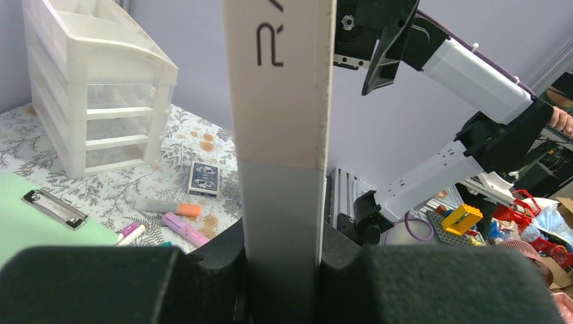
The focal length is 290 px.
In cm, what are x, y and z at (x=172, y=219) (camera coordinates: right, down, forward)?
(-21.3, 10.1, 53.4)

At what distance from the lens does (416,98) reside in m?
0.799

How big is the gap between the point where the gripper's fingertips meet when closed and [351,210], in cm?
69.6

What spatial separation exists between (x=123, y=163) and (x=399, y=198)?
558mm

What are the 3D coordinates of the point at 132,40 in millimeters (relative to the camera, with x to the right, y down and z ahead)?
(-266, -213, 494)

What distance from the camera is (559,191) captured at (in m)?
3.637

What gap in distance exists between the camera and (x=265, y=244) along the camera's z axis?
0.249 ft

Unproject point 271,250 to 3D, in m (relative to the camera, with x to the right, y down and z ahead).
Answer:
(-0.004, 0.022, 0.076)

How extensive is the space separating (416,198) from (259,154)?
1.844 feet

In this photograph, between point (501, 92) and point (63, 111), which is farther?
point (63, 111)

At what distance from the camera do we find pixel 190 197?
607 millimetres

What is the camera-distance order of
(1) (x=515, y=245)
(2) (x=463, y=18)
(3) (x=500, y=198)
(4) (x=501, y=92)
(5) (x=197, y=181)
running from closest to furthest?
(4) (x=501, y=92), (5) (x=197, y=181), (2) (x=463, y=18), (3) (x=500, y=198), (1) (x=515, y=245)

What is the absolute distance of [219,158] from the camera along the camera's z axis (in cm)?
74.1

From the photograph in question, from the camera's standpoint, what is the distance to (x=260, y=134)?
6.3 cm

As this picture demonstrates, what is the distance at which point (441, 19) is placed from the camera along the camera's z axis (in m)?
0.683

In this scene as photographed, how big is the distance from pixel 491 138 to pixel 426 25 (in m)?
0.223

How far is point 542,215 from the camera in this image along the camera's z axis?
3.121 meters

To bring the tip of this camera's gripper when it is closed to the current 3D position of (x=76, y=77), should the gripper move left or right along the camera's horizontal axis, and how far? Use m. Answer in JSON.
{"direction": "left", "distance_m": 0.302}

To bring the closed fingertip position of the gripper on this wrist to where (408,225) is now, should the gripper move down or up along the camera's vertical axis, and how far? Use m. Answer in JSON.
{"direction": "down", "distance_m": 0.150}

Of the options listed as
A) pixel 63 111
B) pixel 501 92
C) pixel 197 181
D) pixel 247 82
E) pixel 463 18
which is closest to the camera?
pixel 247 82

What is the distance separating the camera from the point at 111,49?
42.0 cm

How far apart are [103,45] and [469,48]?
51.5 cm

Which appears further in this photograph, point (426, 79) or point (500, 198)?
point (500, 198)

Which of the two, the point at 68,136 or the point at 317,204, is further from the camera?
the point at 68,136

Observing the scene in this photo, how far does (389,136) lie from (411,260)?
893 millimetres

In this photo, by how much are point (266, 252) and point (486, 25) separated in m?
0.842

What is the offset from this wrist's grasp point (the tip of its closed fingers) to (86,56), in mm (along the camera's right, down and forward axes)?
(-281, -172, 254)
